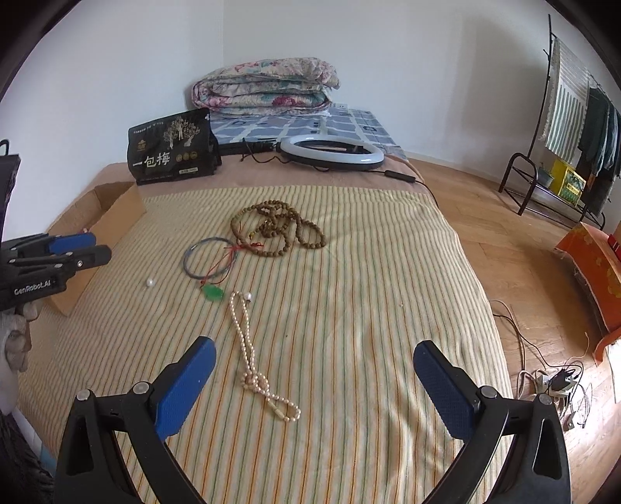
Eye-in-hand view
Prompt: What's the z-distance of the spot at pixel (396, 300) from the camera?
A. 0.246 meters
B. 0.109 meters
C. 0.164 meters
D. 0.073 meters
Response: A. 0.246 meters

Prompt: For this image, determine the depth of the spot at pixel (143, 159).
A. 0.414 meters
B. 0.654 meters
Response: A. 0.414 meters

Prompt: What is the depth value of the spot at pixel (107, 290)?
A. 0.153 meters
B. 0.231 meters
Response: B. 0.231 meters

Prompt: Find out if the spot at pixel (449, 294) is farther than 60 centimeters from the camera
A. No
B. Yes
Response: A. No

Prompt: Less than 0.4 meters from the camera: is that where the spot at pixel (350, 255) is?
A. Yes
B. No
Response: A. Yes

